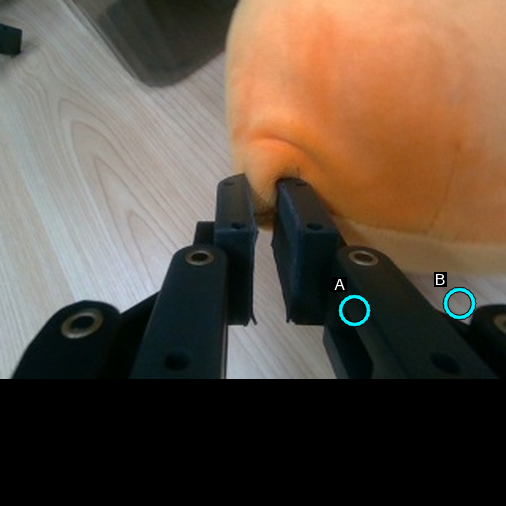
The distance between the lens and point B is 126 millimeters.
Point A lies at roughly 63 millimeters from the camera.
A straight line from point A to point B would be 85 millimeters long.
